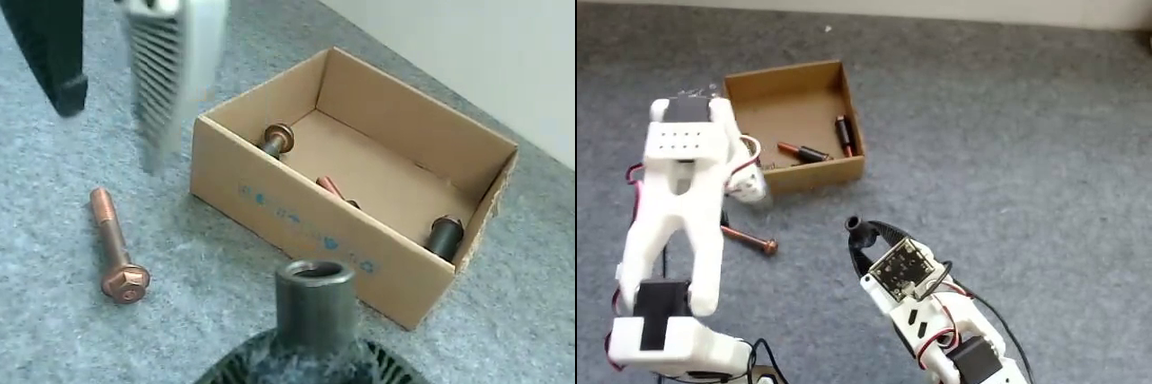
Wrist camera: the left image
Width of the box at (311, 226) please.
(1) 45.7cm
(2) 15.9cm
(3) 26.9cm
2

Camera distance of the bolt at (117, 248)?
(1) 22.9cm
(2) 5.7cm
(3) 45.9cm
(4) 11.4cm
1

